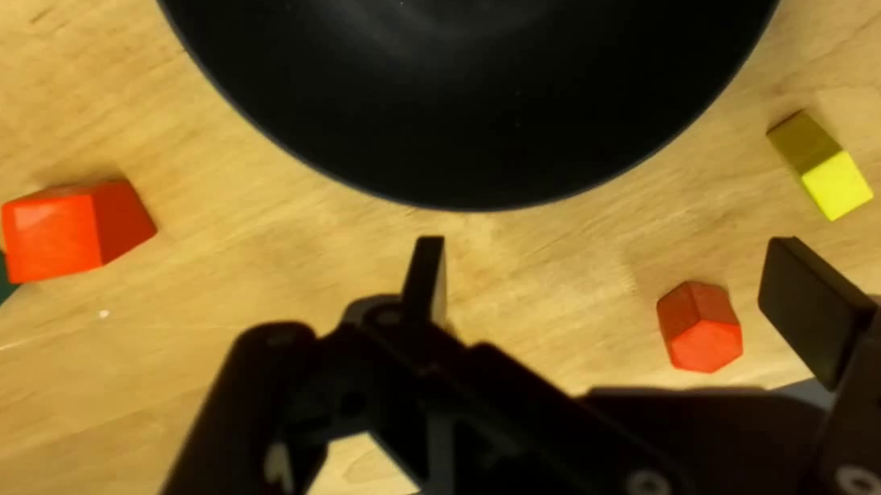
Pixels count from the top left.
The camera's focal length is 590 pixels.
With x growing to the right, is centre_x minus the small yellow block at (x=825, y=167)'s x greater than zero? no
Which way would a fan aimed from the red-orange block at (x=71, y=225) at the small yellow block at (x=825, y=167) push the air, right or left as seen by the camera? right
